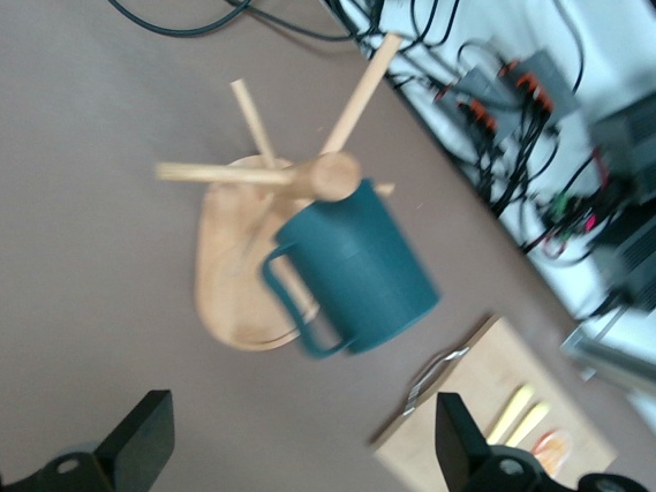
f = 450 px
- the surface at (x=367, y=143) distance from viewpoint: 53 cm
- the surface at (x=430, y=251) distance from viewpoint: 57 cm
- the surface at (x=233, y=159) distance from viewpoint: 49 cm
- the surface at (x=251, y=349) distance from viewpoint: 51 cm
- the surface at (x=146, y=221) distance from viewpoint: 47 cm
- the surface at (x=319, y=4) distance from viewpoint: 50 cm
